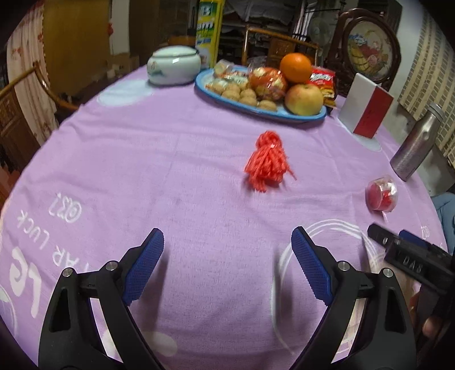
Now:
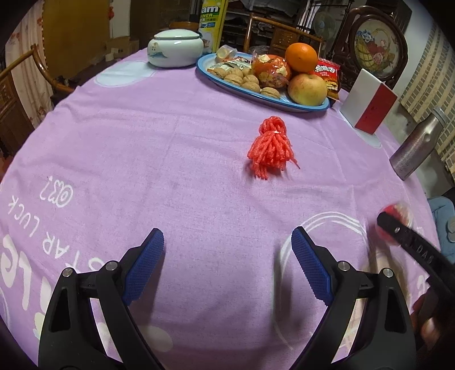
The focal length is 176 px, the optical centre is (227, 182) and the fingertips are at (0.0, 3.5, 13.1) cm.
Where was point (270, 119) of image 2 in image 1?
[266, 134]
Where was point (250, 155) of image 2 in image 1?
[247, 170]
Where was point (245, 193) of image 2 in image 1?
[244, 206]
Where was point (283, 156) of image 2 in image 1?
[279, 168]
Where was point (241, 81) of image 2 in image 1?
[238, 96]
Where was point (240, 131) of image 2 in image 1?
[238, 146]
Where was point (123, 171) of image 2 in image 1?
[129, 188]
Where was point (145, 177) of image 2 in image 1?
[149, 193]
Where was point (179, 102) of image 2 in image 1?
[179, 120]
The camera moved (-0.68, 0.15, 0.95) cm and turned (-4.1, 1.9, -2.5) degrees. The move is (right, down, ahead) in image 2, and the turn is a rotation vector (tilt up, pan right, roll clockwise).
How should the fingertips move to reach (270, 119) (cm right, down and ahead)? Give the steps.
In image 1: (266, 134)
Lens distortion: small
Corrected for the turn = (266, 134) rotated by (4.1, -1.9, 2.5) degrees = (263, 122)
Parallax in x = 263 − 270 = -7 px, too small to triangulate
Depth by eye ≈ 17.6 cm
Right of the camera ≈ 4.6 cm
Down from the camera ≈ -6.7 cm
Offset = (right, down, depth) − fingertips = (4.6, -6.7, 17.6) − (0.0, 3.5, 13.1) = (4.6, -10.2, 4.5) cm
Between the fingers? no
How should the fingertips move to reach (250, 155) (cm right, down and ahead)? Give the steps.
In image 1: (247, 170)
Lens distortion: small
Corrected for the turn = (247, 170) rotated by (4.1, -1.9, 2.5) degrees = (242, 158)
Parallax in x = 242 − 250 = -8 px, too small to triangulate
Depth by eye ≈ 16.4 cm
Right of the camera = (x − centre x) × depth ÷ focal length = (250 − 227) × 16.4 ÷ 176 = 2.1 cm
Down from the camera = (y − centre y) × depth ÷ focal length = (155 − 182) × 16.4 ÷ 176 = -2.5 cm
Offset = (right, down, depth) − fingertips = (2.1, -2.5, 16.4) − (0.0, 3.5, 13.1) = (2.1, -6.0, 3.3) cm
Between the fingers? no
